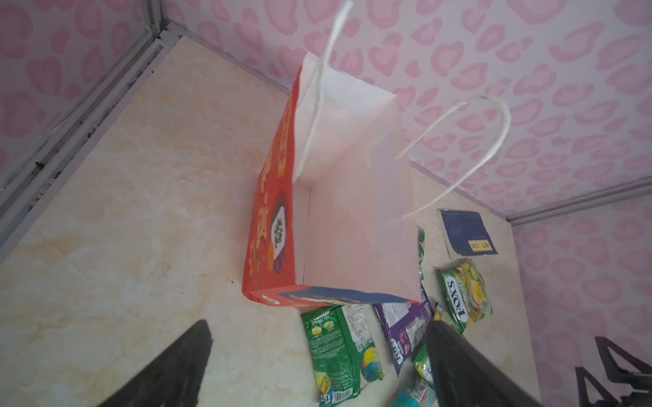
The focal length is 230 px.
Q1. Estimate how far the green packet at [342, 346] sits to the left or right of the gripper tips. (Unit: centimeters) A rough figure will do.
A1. Right 4 centimeters.

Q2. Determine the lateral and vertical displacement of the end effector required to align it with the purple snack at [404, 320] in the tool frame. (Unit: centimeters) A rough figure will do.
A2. Right 18 centimeters, then down 32 centimeters.

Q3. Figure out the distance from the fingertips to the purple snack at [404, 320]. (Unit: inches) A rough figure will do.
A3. 17 inches.

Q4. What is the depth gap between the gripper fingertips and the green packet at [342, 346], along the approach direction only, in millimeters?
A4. 183 millimeters.

